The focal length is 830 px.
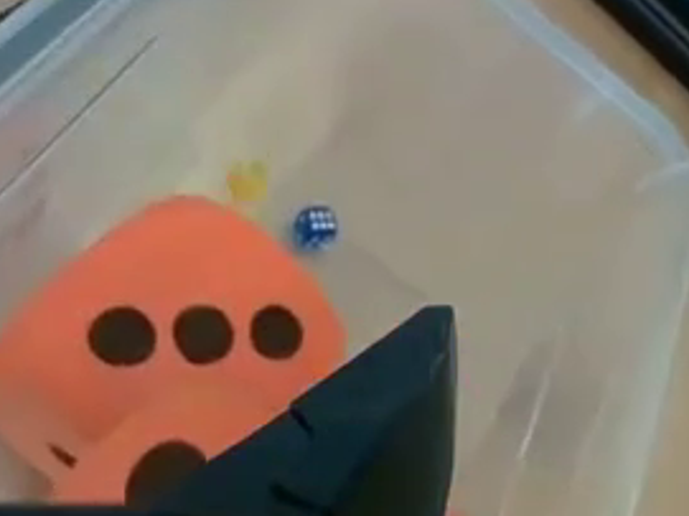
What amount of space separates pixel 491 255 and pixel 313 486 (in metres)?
0.37

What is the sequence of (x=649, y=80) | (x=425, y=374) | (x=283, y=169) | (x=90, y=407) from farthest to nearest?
(x=649, y=80), (x=283, y=169), (x=90, y=407), (x=425, y=374)

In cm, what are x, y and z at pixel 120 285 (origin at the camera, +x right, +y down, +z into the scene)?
(-6.4, 0.8, 26.2)

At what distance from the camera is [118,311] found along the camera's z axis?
260 mm

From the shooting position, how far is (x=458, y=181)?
0.44 meters

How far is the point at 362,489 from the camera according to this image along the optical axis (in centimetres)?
6.8

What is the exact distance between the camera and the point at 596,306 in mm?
447

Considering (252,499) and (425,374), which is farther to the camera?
(425,374)

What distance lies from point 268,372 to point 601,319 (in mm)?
243

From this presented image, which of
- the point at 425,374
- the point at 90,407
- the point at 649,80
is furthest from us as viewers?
the point at 649,80

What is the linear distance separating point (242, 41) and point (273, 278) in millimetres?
177

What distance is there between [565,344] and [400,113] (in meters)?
0.15

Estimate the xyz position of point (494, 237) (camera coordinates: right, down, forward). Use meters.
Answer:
(0.080, -0.011, 0.434)

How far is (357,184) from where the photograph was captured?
1.348 ft

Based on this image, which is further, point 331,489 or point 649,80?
point 649,80

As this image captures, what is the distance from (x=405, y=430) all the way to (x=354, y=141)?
1.149 feet

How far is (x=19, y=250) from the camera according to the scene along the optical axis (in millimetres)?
335

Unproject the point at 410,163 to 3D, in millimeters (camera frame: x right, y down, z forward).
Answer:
(35, -49, 430)

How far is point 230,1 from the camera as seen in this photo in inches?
16.51

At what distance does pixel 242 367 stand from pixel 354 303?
0.417 ft

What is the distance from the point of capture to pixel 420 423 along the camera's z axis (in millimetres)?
83

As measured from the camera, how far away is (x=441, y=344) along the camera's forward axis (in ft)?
0.31
